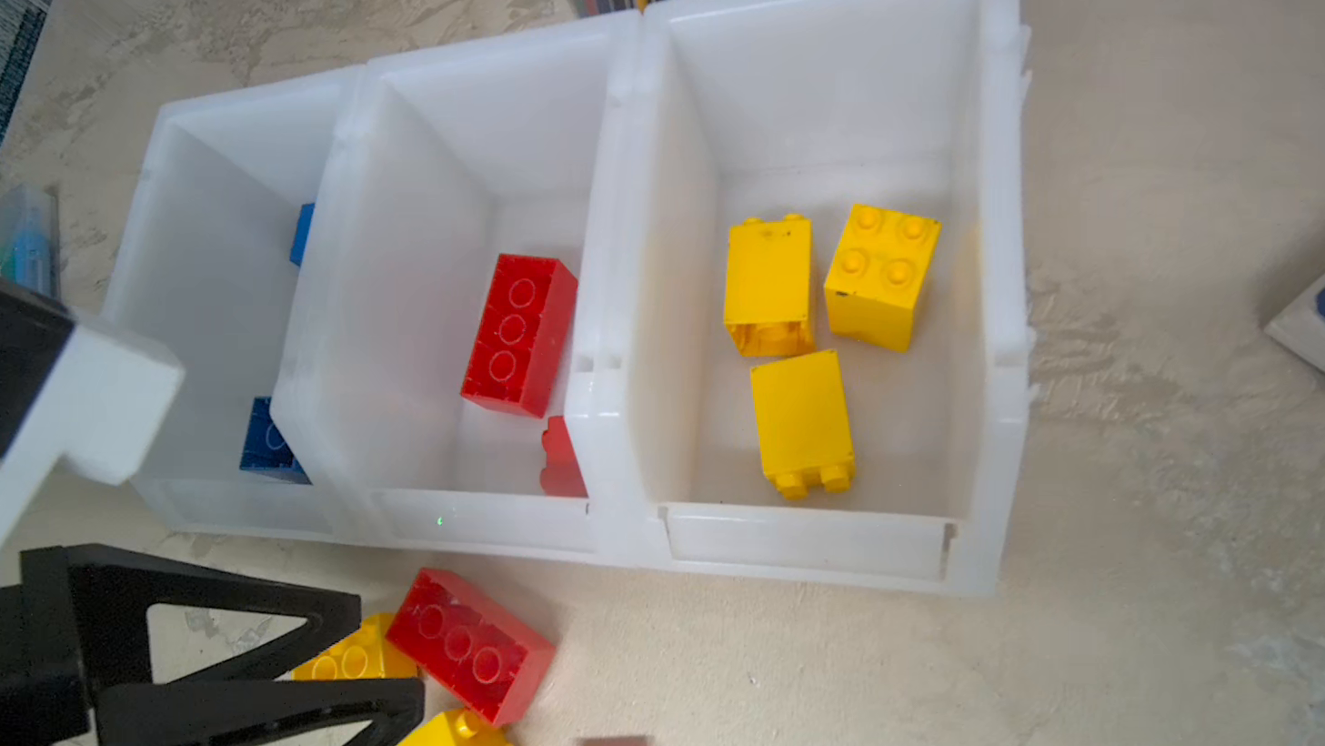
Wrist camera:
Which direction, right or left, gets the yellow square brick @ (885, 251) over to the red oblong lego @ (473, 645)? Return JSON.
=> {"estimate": "left"}
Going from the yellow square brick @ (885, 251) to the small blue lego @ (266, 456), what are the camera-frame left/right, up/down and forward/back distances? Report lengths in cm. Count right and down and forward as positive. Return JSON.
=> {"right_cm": -25.7, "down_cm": 6.6, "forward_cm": 5.8}
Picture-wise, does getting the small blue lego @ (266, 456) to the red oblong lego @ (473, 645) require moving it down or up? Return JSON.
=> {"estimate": "down"}
